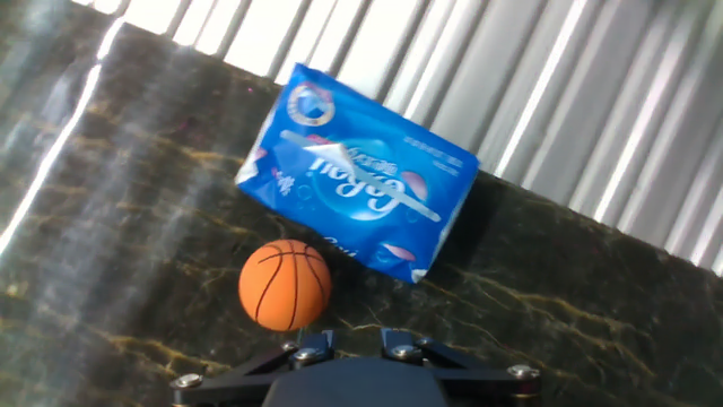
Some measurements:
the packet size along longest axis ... 5.5 inches
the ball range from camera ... 12.6 inches
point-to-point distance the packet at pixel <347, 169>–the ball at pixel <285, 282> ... 3.2 inches
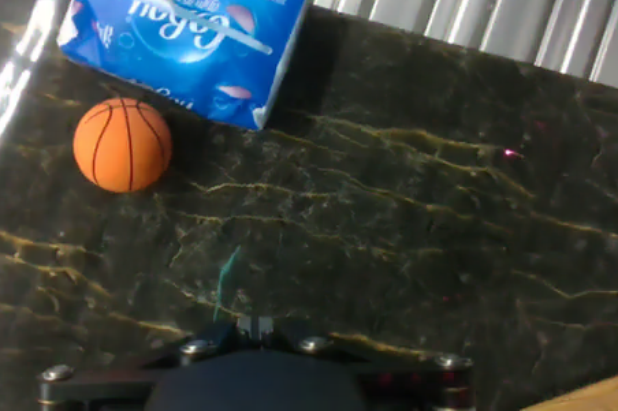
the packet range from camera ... 14.6 inches
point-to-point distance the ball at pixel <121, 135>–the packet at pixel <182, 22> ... 3.0 inches
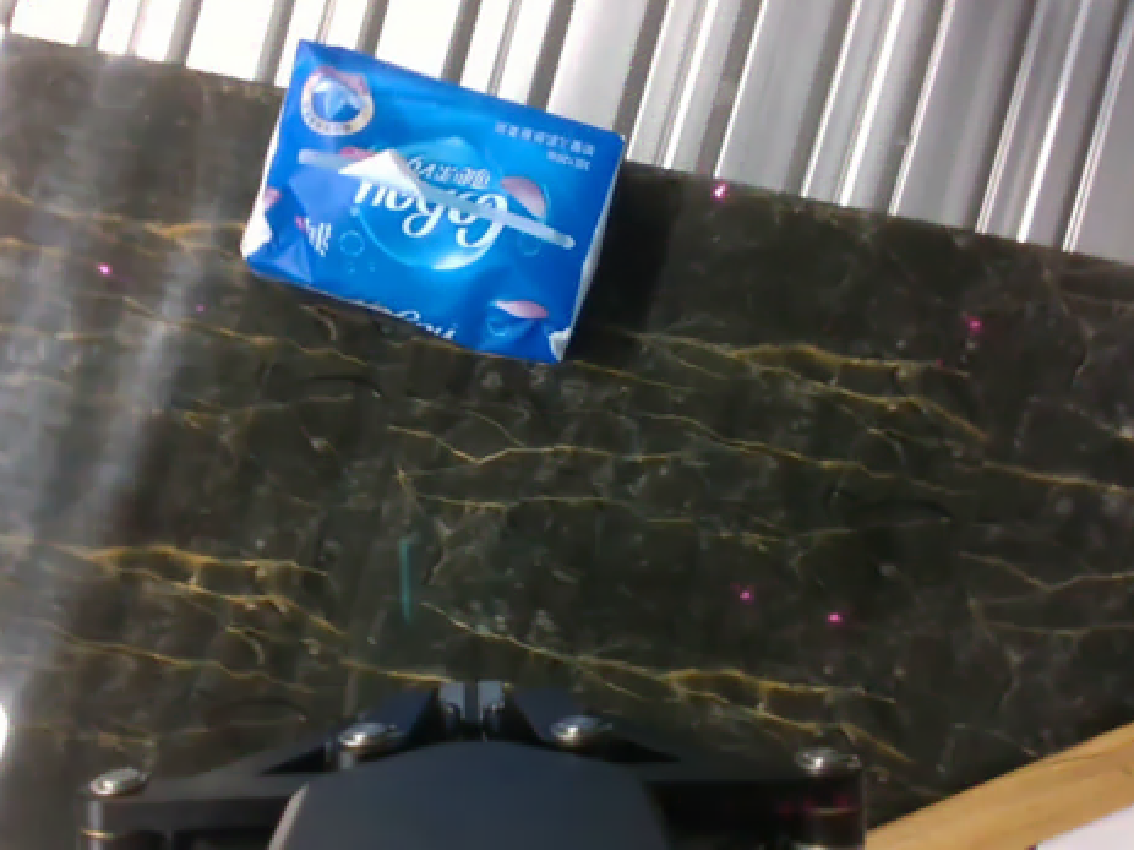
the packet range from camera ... 17.1 inches
